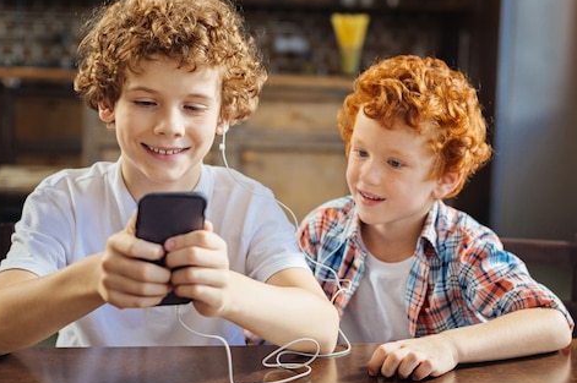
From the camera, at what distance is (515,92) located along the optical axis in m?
5.38

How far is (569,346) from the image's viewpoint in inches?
47.3

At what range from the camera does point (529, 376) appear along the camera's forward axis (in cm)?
107

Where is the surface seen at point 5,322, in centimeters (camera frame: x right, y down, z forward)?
(-33, 15, 107)

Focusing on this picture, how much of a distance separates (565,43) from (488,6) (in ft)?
2.06

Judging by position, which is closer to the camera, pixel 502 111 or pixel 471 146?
pixel 471 146

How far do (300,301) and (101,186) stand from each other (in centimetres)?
39

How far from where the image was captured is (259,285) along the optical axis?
109cm

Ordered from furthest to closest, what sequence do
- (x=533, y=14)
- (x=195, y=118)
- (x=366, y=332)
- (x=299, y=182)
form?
(x=533, y=14) > (x=299, y=182) > (x=366, y=332) > (x=195, y=118)

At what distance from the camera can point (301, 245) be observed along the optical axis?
1.59 m

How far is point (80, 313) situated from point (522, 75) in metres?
4.68

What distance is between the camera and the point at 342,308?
4.84 feet

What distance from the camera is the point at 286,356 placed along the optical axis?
43.8 inches

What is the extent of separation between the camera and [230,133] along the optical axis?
3.92 metres

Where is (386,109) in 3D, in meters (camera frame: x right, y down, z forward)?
(0.15, -0.13, 1.42)

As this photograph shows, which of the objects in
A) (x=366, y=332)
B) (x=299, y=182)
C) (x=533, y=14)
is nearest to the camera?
(x=366, y=332)

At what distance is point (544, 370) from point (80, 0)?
6.10 m

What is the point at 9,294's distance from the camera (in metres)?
1.09

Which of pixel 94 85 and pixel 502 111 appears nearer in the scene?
pixel 94 85

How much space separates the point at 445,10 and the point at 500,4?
1.06 meters

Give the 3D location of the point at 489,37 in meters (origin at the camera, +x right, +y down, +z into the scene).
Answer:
(1.27, -0.97, 5.69)

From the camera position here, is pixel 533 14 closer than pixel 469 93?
No

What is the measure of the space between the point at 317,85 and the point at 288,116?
19 centimetres
